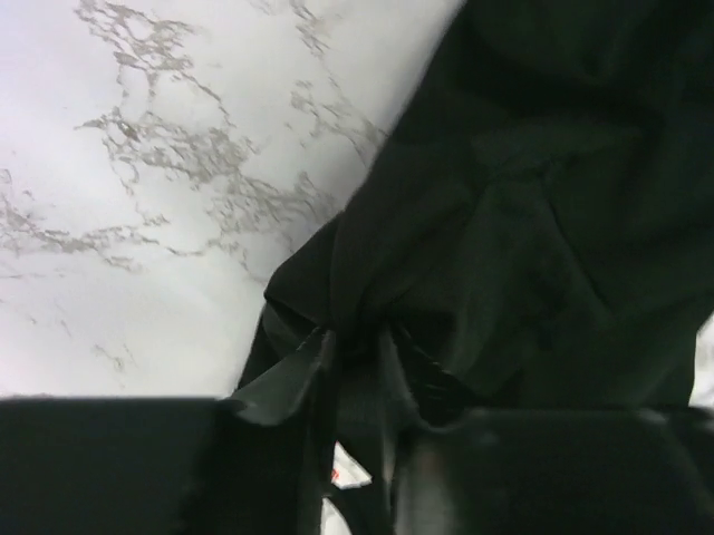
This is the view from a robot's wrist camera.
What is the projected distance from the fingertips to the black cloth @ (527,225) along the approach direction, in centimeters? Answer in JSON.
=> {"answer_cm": 5.3}
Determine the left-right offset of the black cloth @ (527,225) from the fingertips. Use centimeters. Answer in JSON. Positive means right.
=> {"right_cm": 7.2}
